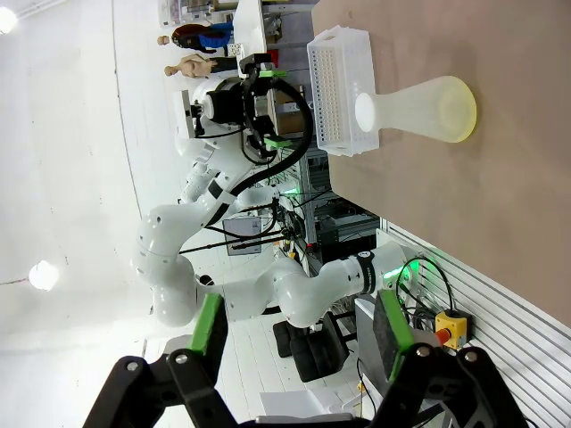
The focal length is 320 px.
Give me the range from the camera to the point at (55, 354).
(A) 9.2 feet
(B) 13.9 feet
A
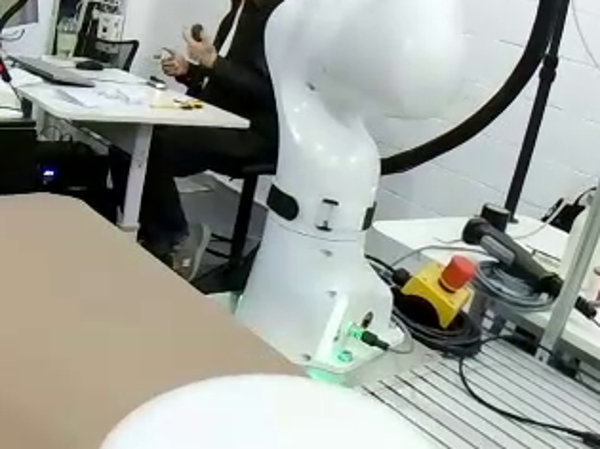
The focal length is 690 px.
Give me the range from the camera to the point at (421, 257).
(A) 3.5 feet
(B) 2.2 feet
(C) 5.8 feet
A
